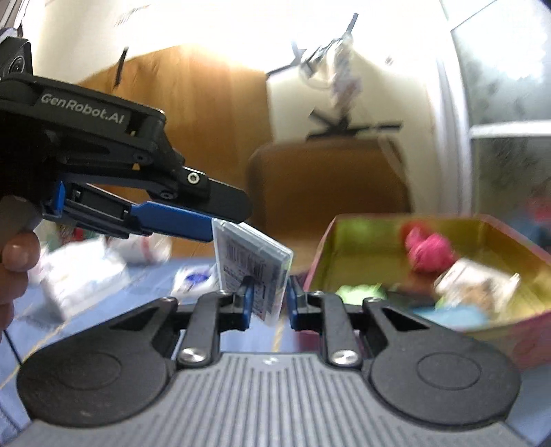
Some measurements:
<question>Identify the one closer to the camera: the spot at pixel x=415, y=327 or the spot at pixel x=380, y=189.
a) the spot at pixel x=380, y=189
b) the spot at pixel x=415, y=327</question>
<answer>b)</answer>
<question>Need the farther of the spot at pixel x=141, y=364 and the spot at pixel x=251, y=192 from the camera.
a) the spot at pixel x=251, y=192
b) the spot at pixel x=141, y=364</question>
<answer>a)</answer>
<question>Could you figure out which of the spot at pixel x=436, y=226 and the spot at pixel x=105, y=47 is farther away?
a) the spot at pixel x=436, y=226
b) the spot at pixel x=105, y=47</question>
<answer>b)</answer>
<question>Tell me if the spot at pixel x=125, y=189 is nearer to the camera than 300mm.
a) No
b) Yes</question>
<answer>a)</answer>
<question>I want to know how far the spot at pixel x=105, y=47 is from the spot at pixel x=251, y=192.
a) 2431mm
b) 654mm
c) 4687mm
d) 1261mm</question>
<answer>b)</answer>
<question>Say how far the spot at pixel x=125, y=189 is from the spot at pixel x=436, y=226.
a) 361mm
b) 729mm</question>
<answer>b)</answer>
